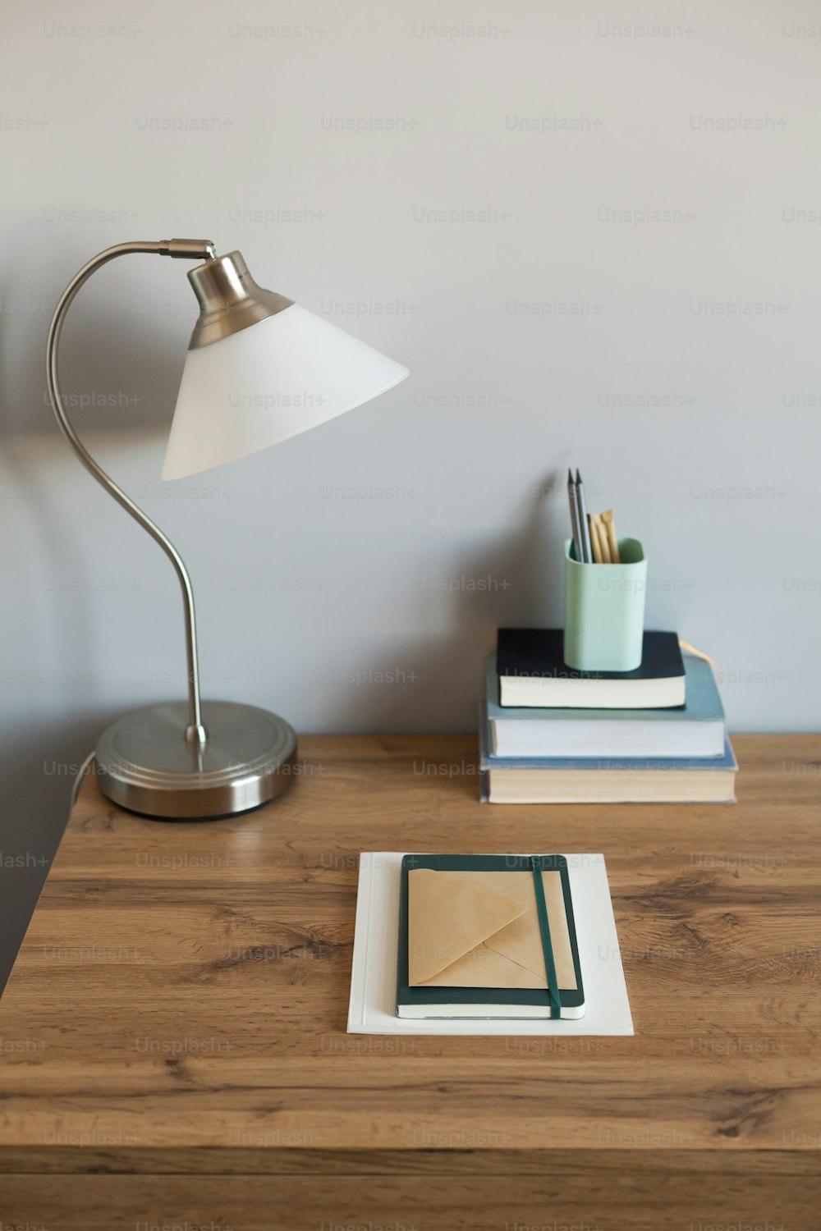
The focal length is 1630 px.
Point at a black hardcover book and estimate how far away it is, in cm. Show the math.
Location: (584, 689)
Edge pixels: (496, 667), (683, 679)
Span in pixels = sqrt((683 - 496)^2 + (679 - 667)^2) = 187 px
True span ≈ 16.1 cm
Depth = focal length * true span / span in pixels = 1630 * 16.1 / 187 = 140.3 cm
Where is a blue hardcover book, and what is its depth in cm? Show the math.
Location: (604, 777)
Edge pixels: (481, 775), (732, 782)
Span in pixels = sqrt((732 - 481)^2 + (782 - 775)^2) = 251 px
True span ≈ 21.6 cm
Depth = focal length * true span / span in pixels = 1630 * 21.6 / 251 = 140.3 cm
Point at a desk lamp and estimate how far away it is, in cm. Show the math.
Location: (204, 436)
Edge pixels: (185, 815), (239, 253)
Span in pixels = sqrt((239 - 185)^2 + (815 - 253)^2) = 565 px
True span ≈ 42.2 cm
Depth = focal length * true span / span in pixels = 1630 * 42.2 / 565 = 121.7 cm
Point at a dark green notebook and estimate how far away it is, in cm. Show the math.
Location: (488, 938)
Edge pixels: (399, 918), (576, 958)
Span in pixels = sqrt((576 - 399)^2 + (958 - 918)^2) = 181 px
True span ≈ 13.6 cm
Depth = focal length * true span / span in pixels = 1630 * 13.6 / 181 = 122.5 cm
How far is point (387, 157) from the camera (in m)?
1.352
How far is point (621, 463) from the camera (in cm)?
145.1
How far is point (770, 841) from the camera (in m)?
1.358
